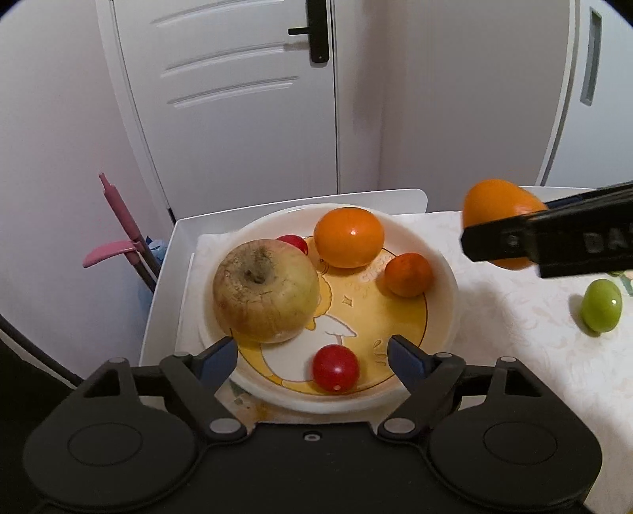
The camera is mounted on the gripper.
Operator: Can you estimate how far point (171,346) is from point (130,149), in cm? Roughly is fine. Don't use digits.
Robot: One hundred eight centimetres
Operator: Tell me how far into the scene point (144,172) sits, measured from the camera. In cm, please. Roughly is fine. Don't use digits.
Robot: One hundred two centimetres
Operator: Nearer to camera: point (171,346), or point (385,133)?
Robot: Point (171,346)
